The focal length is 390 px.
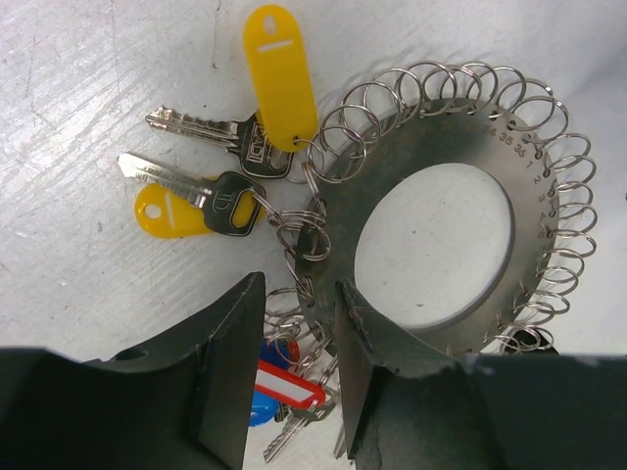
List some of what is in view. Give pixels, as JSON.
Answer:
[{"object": "keyring", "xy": [431, 146]}]

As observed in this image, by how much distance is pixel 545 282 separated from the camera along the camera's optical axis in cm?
21.5

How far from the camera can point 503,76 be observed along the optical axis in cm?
16.4

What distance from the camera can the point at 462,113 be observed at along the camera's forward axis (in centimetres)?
16.2

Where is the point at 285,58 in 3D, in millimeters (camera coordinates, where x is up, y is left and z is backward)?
(63, 9, -133)

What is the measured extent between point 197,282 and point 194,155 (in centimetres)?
5.2

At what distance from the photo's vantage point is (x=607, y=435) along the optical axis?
0.097ft

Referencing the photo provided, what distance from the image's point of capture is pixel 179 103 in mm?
133

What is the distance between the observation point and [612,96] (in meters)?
0.184

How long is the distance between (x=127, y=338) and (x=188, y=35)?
118 mm

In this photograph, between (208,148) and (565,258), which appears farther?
(565,258)

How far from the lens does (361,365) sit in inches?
2.63

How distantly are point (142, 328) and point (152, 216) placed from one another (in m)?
0.049

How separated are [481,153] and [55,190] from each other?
17.1 cm

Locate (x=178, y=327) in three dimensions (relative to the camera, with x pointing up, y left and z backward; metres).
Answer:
(-0.021, 0.032, -0.092)

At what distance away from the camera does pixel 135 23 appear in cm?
12.2

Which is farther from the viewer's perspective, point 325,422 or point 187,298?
point 325,422

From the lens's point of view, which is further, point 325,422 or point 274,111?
point 325,422
